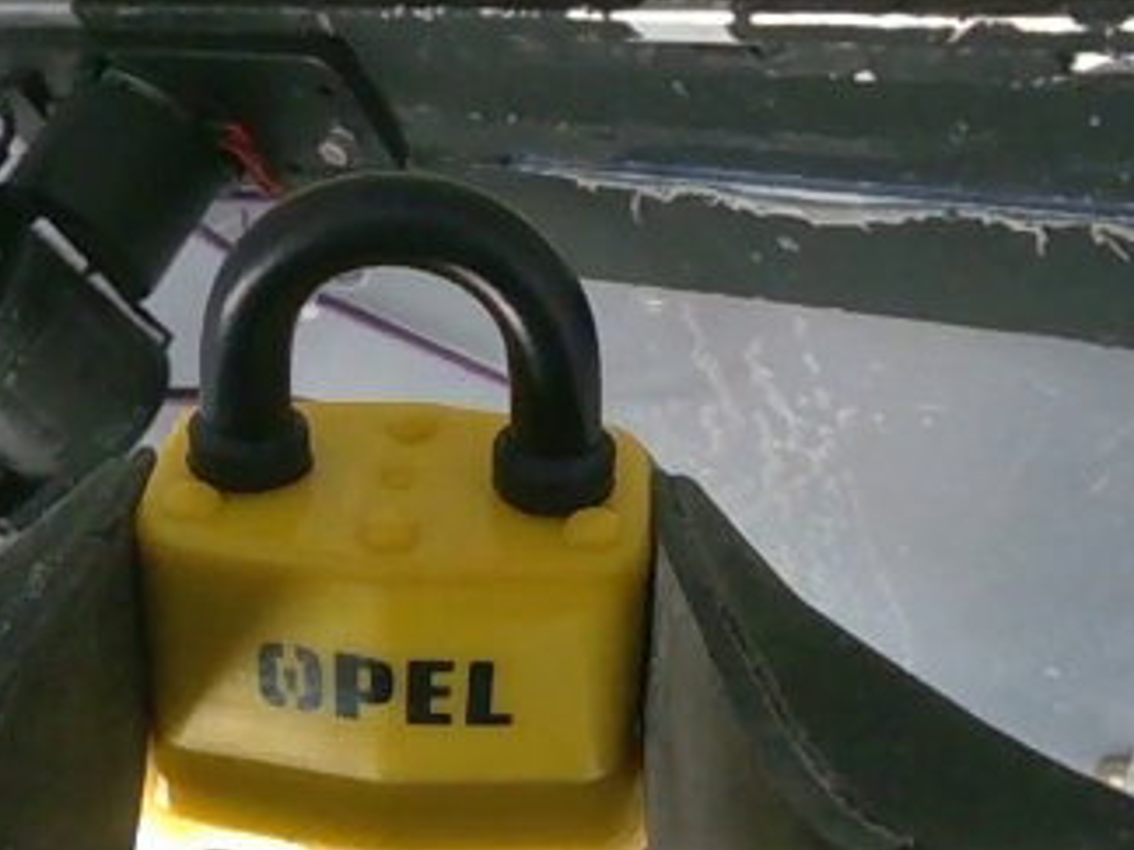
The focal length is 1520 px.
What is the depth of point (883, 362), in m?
0.467
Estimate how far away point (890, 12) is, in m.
0.348
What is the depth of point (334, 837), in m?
0.132
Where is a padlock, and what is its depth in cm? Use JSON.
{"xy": [390, 547], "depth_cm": 12.2}
